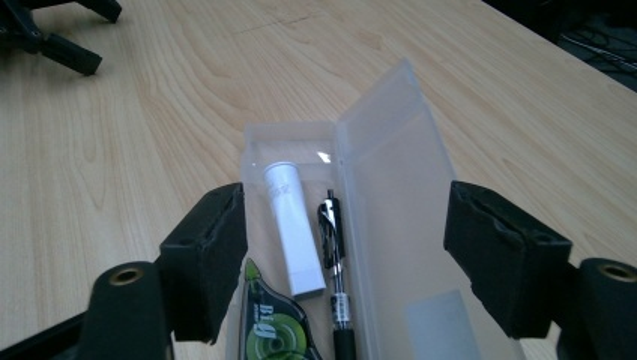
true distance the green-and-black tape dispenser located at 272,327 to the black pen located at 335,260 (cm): 5.3
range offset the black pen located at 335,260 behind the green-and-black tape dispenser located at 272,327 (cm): 2.7
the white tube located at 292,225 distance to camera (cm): 20.2
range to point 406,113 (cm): 20.9
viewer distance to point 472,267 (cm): 8.5
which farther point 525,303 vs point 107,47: point 107,47
